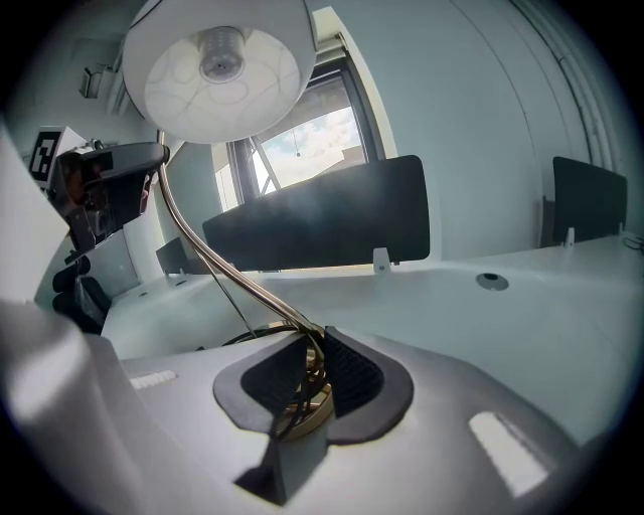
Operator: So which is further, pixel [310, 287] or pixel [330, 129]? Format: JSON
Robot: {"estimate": "pixel [330, 129]"}
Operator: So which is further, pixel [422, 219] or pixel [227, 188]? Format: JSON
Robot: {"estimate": "pixel [227, 188]"}
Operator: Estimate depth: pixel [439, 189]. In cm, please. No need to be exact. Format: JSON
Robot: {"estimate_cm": 32}
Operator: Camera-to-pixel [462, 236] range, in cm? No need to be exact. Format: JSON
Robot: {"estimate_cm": 33}
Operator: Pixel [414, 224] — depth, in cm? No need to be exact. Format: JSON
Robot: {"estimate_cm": 30}
